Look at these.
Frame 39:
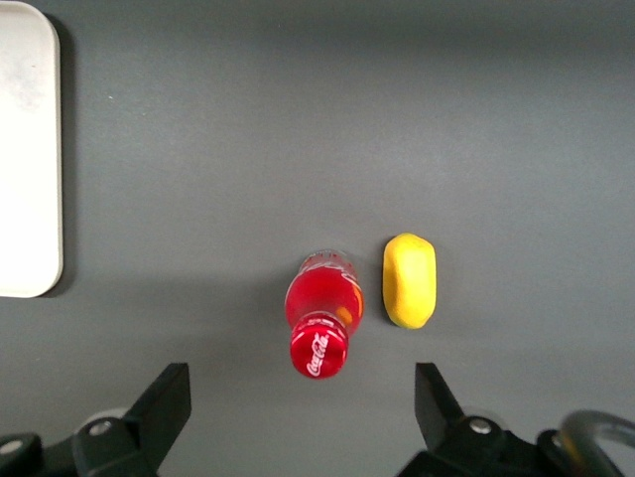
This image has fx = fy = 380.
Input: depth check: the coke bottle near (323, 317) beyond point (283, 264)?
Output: nope
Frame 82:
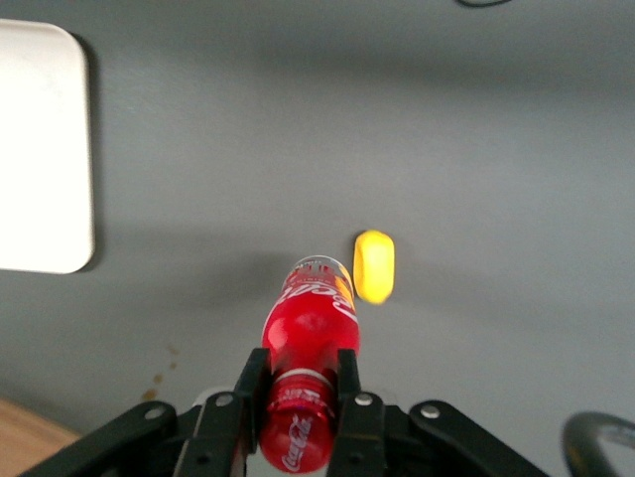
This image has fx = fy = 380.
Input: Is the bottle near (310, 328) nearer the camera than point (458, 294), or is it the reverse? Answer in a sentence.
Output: The bottle near (310, 328) is nearer the lens.
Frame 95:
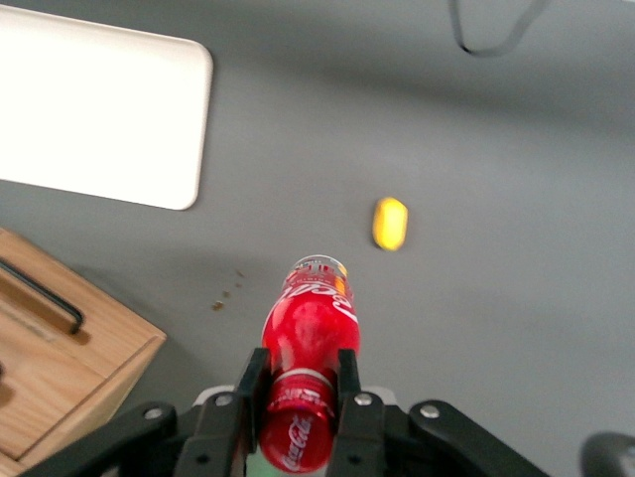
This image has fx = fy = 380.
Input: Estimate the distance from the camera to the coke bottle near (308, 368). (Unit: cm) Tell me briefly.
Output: Looks like 14.4 centimetres.
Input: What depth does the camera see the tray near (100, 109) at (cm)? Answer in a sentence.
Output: The camera is 61.7 centimetres from the tray near (100, 109).
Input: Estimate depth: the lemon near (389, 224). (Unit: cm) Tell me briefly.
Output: Approximately 60.0 centimetres.
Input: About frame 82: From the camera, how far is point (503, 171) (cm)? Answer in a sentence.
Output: It's roughly 43.2 centimetres from the lens.
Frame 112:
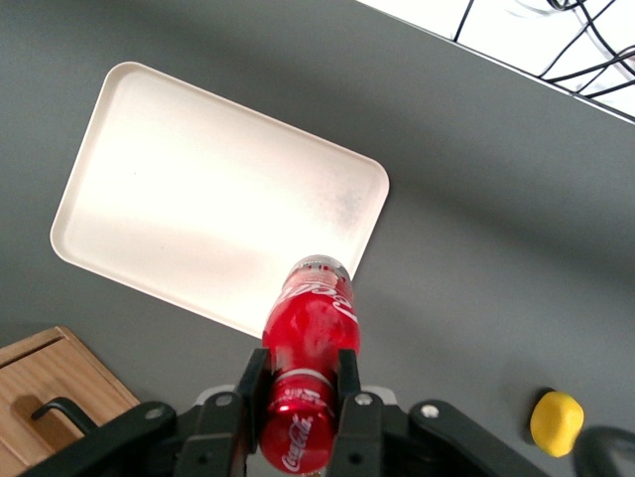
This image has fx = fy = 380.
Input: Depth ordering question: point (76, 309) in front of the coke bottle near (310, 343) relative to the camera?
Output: nope
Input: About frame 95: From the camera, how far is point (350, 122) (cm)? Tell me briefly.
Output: Maybe 61.4 centimetres.
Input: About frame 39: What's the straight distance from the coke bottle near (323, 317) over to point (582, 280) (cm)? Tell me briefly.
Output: Around 29.3 centimetres.
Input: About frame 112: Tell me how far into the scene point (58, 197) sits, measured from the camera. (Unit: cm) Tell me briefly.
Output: About 48.9 centimetres from the camera.
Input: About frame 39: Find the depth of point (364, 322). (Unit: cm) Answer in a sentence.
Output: Its depth is about 36.3 centimetres.
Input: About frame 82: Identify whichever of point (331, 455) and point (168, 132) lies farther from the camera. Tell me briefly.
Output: Point (168, 132), by depth.
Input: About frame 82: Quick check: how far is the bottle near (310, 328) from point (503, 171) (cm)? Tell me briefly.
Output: Just about 35.5 centimetres.
